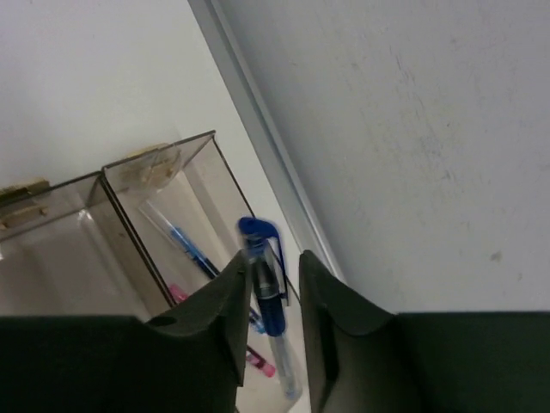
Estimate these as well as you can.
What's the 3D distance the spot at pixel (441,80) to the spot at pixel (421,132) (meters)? approx 0.044 m
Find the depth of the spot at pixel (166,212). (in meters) 0.263 m, roughly.
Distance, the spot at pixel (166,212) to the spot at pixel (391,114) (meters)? 0.212 m or so.
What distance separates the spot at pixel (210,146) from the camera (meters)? It's roughly 0.242 m from the lens.
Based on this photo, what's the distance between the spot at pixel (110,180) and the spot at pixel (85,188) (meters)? Approximately 0.016 m.
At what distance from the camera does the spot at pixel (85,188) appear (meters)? Maybe 0.196 m.
